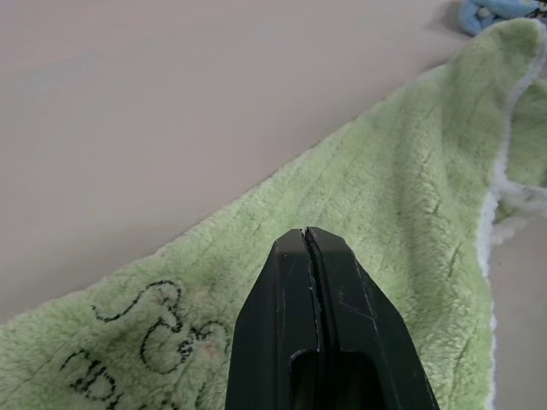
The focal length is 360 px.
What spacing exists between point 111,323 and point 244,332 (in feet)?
0.22

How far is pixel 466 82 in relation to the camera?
0.780 feet

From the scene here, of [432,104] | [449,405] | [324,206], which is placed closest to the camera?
[449,405]

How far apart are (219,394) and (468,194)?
15.2cm

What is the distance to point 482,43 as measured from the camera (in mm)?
234

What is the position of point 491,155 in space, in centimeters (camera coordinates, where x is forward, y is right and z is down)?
(20.2, 12.4, -2.8)

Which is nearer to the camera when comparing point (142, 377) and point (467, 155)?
point (142, 377)

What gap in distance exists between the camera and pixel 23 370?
0.320 ft

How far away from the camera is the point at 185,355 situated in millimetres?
113

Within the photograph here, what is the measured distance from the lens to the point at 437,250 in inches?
5.54

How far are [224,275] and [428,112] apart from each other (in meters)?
0.16

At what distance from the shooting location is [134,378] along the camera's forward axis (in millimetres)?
108

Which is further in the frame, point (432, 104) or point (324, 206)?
point (432, 104)

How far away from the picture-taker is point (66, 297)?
4.26 inches

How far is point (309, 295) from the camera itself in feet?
0.22

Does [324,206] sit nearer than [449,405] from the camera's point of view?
No

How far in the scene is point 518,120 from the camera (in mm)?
230

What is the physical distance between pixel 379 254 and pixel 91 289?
0.361 ft

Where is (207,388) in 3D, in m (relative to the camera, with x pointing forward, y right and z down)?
(0.110, -0.021, 0.058)

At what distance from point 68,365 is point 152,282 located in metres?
0.03

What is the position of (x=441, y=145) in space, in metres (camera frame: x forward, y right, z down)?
(0.203, 0.096, -0.034)

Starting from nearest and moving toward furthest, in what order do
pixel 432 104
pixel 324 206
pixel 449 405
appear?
pixel 449 405, pixel 324 206, pixel 432 104

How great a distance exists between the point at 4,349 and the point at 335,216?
128 millimetres
